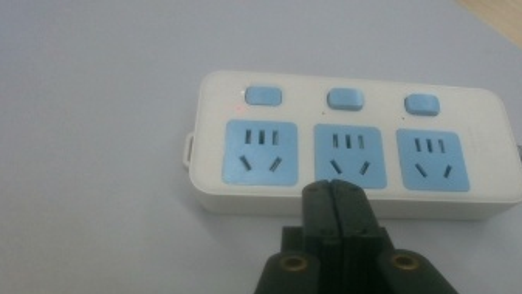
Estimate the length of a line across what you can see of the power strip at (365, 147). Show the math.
Physical size ≈ 16.8 cm
Edges: (188, 140), (516, 153)
Apparent size = sqrt((516 - 188)^2 + (153 - 140)^2) = 328 px
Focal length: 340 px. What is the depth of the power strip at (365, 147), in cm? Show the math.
Depth = focal length * physical size / apparent size = 340 * 16.8 / 328 = 17.4 cm
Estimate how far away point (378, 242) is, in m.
0.08
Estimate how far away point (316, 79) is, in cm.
18.1
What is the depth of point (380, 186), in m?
0.16
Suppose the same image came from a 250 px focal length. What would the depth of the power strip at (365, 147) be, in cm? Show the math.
Depth = focal length * physical size / apparent size = 250 * 16.8 / 328 = 12.8 cm
